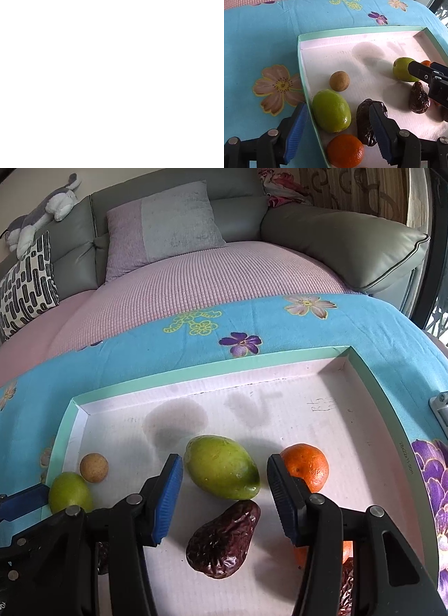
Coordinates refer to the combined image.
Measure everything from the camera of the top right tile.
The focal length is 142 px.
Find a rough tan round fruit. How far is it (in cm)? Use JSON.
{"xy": [339, 81], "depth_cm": 17.4}
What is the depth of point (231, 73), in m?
0.170
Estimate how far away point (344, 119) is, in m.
0.140
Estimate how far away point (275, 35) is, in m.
0.222
